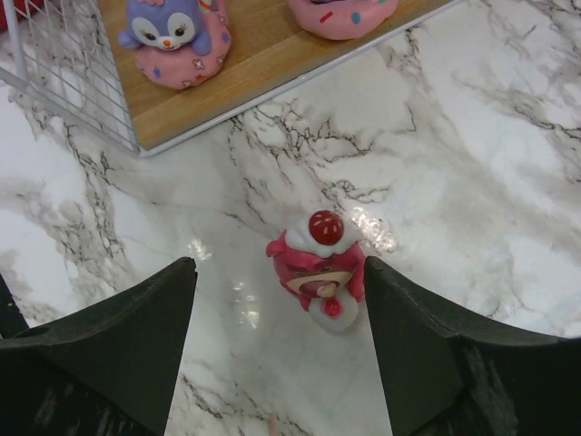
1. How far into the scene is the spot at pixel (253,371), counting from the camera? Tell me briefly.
About 18.6cm.
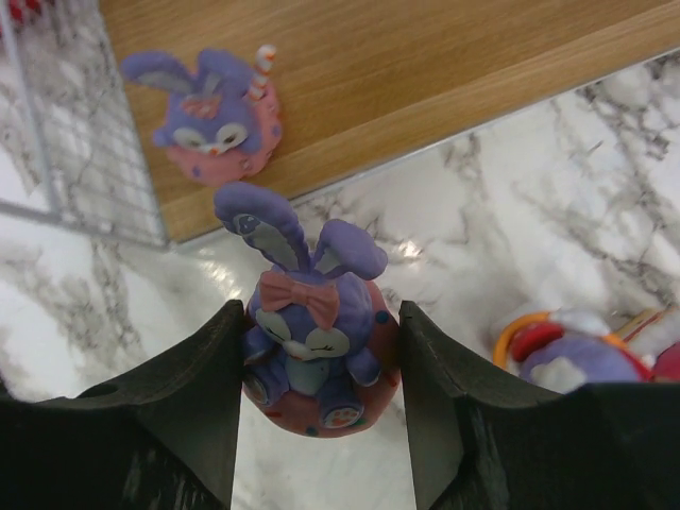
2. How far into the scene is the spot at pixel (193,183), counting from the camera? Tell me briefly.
About 21.8cm.
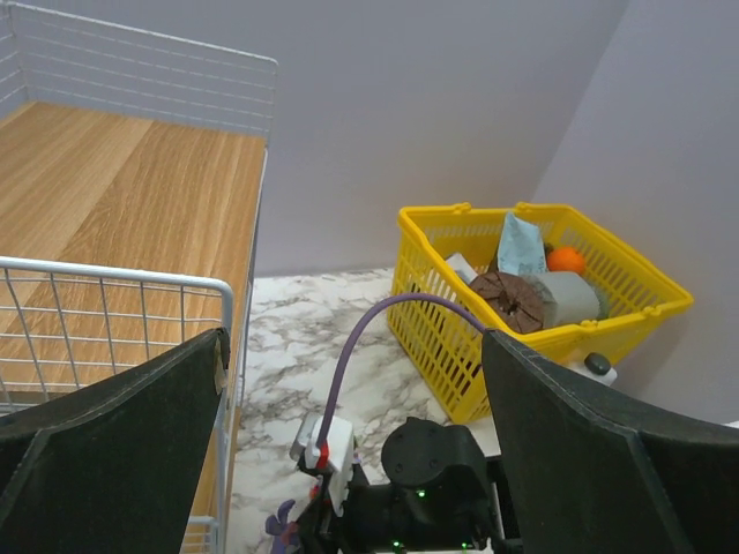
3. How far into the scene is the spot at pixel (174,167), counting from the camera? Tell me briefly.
About 33.2cm.
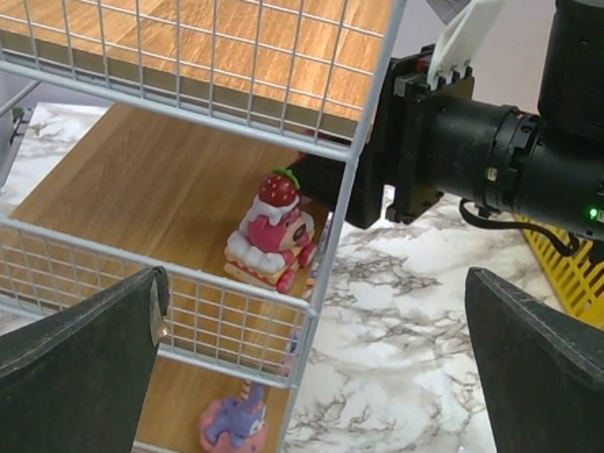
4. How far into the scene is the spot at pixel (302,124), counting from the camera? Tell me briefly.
About 18.9cm.
